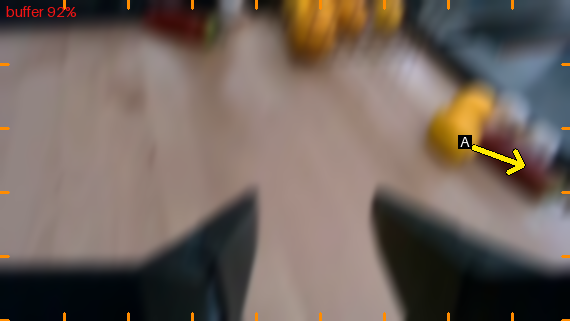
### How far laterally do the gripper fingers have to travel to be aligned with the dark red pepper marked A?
274mm right

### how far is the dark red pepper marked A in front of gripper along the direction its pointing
221mm

